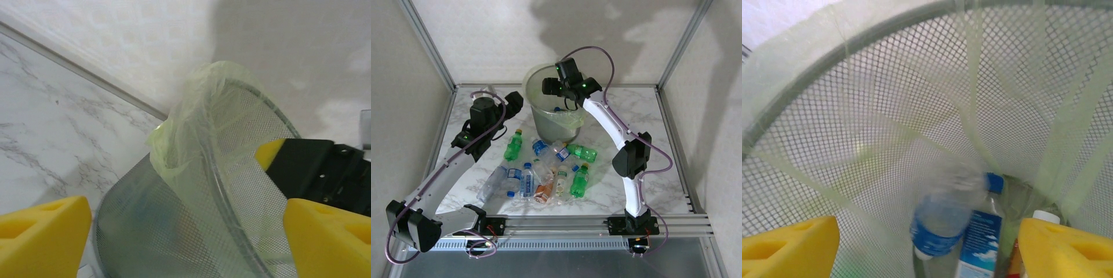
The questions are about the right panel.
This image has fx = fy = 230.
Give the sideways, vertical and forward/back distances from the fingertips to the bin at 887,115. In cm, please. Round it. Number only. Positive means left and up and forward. (+3, +2, +10)
